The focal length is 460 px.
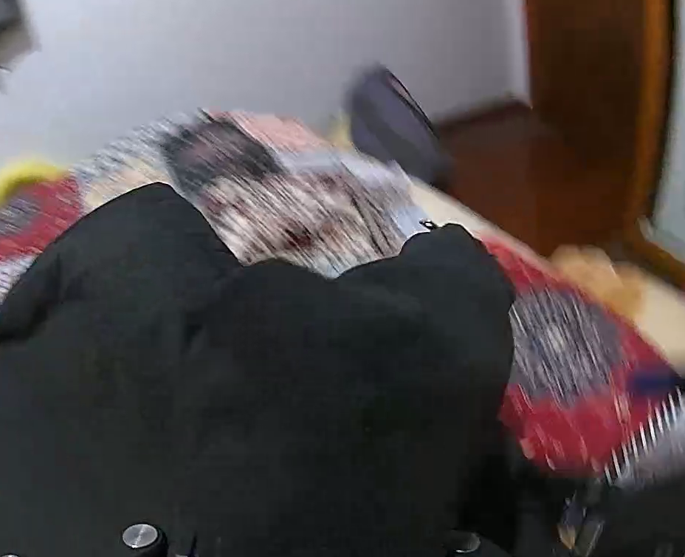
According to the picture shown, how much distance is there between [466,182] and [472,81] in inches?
24.68

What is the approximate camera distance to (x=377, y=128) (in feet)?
4.739

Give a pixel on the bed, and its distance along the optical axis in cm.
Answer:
(570, 366), 29.5 cm

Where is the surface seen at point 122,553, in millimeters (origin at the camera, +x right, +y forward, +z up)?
(-39, 62, -48)

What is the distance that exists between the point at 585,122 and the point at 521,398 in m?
1.842

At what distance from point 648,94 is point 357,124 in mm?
923

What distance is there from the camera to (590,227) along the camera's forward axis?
127.2 centimetres

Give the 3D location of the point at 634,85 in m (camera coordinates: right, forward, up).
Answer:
(1.118, 1.357, 0.772)

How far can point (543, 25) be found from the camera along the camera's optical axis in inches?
63.38

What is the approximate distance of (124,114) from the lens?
1.201 m

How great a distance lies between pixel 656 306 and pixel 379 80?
1316 millimetres

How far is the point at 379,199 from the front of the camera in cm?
54.3

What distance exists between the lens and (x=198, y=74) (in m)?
1.265

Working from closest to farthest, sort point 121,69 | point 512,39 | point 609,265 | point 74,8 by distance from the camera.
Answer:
point 609,265
point 74,8
point 121,69
point 512,39

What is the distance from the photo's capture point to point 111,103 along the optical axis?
1.159 m

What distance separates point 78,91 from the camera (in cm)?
108.6

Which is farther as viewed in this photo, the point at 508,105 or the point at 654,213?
the point at 508,105

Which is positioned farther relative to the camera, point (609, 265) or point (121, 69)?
point (121, 69)
